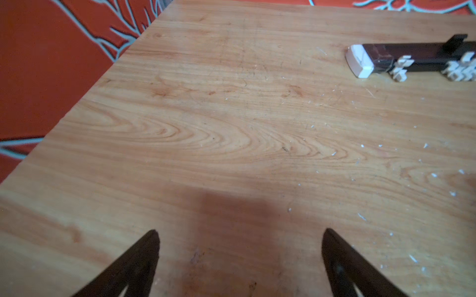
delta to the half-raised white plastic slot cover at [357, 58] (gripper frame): right: 16.1 cm; up: 8.3 cm; forward: 19.1 cm
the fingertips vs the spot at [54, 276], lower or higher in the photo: higher
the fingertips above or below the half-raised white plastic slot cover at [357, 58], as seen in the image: below
